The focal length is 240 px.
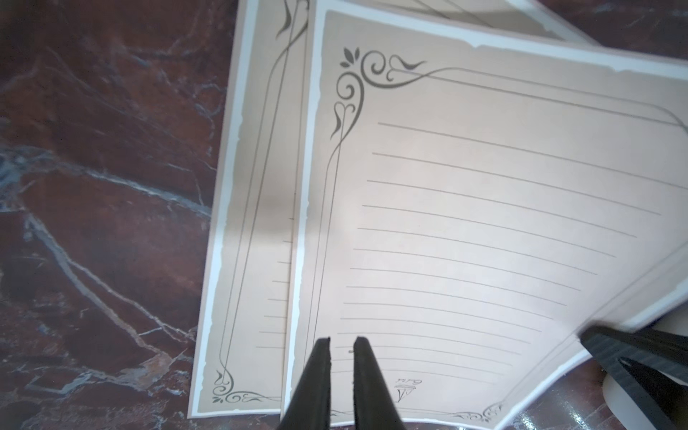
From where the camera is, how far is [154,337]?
132 millimetres

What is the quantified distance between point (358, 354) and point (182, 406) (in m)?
0.15

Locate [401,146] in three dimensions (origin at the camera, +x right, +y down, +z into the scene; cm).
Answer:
(2.6, -2.8, 10.6)

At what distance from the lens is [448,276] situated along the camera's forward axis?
0.465 feet

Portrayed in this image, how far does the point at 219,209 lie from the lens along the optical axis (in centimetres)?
10.5

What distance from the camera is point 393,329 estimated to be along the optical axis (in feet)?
0.51

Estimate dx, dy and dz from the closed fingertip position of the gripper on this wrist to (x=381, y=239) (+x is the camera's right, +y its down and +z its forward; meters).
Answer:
(0.020, -0.038, 0.030)

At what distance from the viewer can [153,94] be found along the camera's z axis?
0.09 meters

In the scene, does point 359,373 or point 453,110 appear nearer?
point 359,373

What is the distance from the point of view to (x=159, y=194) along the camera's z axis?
10.0cm

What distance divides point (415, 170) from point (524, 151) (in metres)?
0.05

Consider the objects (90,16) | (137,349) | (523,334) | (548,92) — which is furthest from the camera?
(523,334)

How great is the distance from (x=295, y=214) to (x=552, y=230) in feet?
0.46

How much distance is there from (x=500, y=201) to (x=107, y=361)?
0.750 feet

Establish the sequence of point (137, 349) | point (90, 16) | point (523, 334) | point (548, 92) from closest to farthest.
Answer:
point (90, 16) → point (548, 92) → point (137, 349) → point (523, 334)

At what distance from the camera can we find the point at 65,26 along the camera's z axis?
0.07 metres

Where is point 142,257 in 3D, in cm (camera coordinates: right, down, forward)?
(-9.2, 1.9, 11.1)

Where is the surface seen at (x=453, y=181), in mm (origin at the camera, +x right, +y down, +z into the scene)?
(54, -15, 117)

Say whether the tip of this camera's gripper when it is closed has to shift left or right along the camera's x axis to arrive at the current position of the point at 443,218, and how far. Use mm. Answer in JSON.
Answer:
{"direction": "right", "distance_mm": 52}

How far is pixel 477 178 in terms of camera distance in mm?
118

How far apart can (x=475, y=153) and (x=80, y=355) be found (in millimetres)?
226

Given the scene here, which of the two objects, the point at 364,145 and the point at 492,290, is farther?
the point at 492,290

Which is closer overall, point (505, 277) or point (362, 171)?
point (362, 171)

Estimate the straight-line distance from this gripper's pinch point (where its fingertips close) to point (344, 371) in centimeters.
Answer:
8.7

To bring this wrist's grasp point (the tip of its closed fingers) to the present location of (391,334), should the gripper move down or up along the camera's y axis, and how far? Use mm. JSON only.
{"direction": "down", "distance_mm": 24}

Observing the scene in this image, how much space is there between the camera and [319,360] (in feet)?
0.27

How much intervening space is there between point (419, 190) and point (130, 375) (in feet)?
0.63
